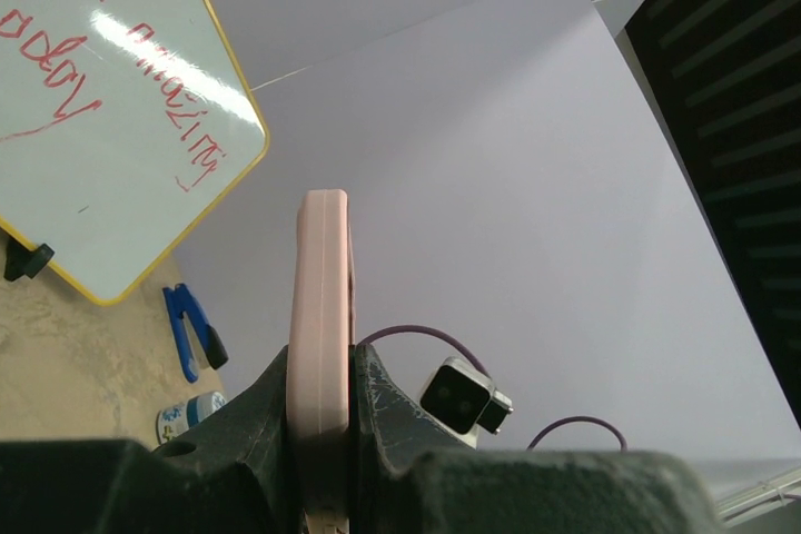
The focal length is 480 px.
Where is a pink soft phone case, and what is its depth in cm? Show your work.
Position in the image: (322, 305)
Opposite edges: (289, 360), (348, 362)
Size in the image = sqrt((348 - 289)**2 + (362 - 360)**2) = 59 px
Physical size ~ 1.2 cm
Distance from the camera = focal length * physical size / size in the image = 480 * 1.2 / 59 = 9.8 cm
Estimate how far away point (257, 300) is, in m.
0.876
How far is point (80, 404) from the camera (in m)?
0.435
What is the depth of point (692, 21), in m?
2.013
